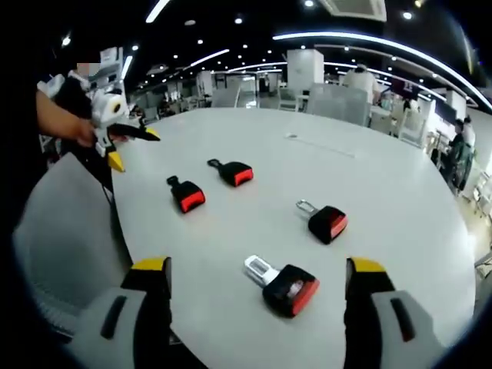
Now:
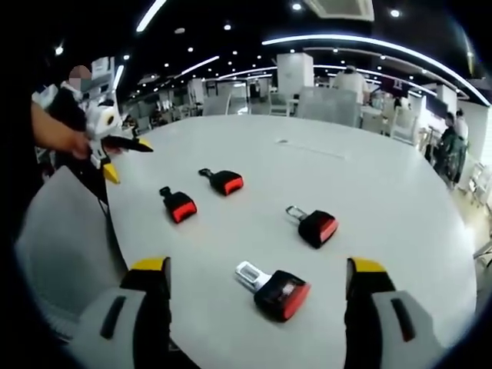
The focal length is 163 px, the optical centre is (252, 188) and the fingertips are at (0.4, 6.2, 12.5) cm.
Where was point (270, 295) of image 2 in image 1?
[278, 291]
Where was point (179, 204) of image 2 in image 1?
[187, 194]
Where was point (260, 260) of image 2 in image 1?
[269, 255]
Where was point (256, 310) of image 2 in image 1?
[264, 305]
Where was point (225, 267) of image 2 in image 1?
[234, 259]
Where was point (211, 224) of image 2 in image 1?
[220, 216]
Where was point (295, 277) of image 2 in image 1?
[305, 272]
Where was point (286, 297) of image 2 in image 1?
[295, 293]
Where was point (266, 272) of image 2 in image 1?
[274, 267]
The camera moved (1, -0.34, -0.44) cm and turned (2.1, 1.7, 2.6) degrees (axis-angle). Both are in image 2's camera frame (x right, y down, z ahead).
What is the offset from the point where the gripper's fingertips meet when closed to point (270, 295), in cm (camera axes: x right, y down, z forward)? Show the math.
Match in image 1: (278, 291)
Lens distortion: too large to triangulate
Depth by eye ≈ 13.5 cm
Right of the camera ≈ 1.8 cm
Down from the camera ≈ 10.6 cm
Offset = (right, down, depth) − fingertips = (1.8, 10.6, 13.5) − (0.4, 6.2, 12.5) = (1.4, 4.4, 1.0) cm
Between the fingers? no
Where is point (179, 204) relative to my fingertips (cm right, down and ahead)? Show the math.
Match in image 1: (187, 194)
Lens distortion: small
Without the rotation = (187, 194) rotated by (-2.1, -1.7, -2.6) degrees = (182, 203)
Shift in x = 182 − 179 = 3 px, too small to triangulate
Depth by eye ≈ 27.2 cm
Right of the camera ≈ -13.1 cm
Down from the camera ≈ 3.0 cm
Offset = (right, down, depth) − fingertips = (-13.1, 3.0, 27.2) − (0.4, 6.2, 12.5) = (-13.5, -3.2, 14.7) cm
Between the fingers? no
